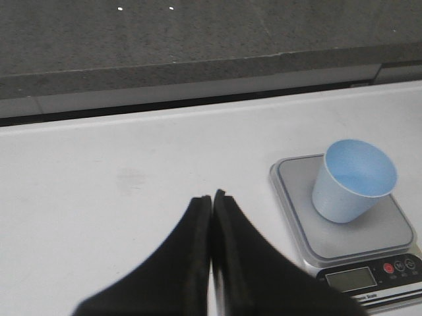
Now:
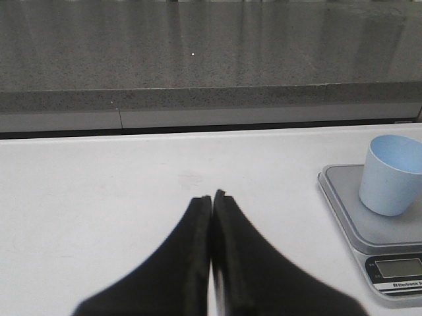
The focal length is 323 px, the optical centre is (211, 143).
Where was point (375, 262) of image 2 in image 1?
[325, 276]
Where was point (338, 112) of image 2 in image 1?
[293, 80]
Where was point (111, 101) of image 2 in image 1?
[19, 89]
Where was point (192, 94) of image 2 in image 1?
[122, 74]
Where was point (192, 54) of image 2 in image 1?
[119, 9]
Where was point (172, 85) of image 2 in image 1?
[95, 65]
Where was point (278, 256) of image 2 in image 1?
on the gripper
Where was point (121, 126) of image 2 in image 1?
[41, 111]
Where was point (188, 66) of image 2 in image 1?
[115, 30]
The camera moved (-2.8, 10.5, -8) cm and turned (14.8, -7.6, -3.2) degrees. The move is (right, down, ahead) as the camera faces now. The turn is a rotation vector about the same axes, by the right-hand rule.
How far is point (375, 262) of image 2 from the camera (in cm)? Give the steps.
Match in image 1: (325, 276)
Lens distortion: small
With the camera's turn undone = (325, 276) rotated by (-14.8, 7.6, 3.2) degrees = (389, 411)
Shift in y = 411 − 262 = 149 px
Pixels from centre = 411 − 143 = 268 px
Depth = (focal length × move down − pixels from centre × move ahead) / shift = (323 × 10.5 − 268 × (-8)) / 149 = (3391.5 − (-2144)) / 149 = 5535.5 / 149 = 37.2 cm
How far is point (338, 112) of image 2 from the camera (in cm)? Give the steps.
Match in image 1: (293, 80)
Lens distortion: small
With the camera's turn undone = (293, 80) rotated by (-14.8, 7.6, 3.2) degrees = (340, 169)
Shift in y = 169 − 112 = 57 px
Pixels from centre = 169 − 143 = 26 px
Depth = (focal length × move down − pixels from centre × move ahead) / shift = (323 × 10.5 − 26 × (-8)) / 57 = (3391.5 − (-208)) / 57 = 3599.5 / 57 = 63.1 cm
